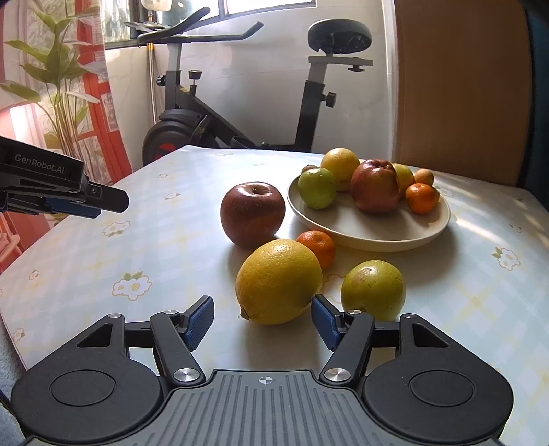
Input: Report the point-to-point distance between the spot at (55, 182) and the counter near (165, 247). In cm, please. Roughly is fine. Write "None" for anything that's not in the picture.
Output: around 17cm
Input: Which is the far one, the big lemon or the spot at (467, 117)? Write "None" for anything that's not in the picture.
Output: the spot at (467, 117)
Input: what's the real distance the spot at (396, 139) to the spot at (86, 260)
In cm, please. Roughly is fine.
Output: around 58cm
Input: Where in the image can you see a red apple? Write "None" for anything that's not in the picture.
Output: (253, 214)
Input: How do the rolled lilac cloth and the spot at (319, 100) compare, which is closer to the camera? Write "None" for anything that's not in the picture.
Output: None
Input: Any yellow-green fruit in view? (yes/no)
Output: yes
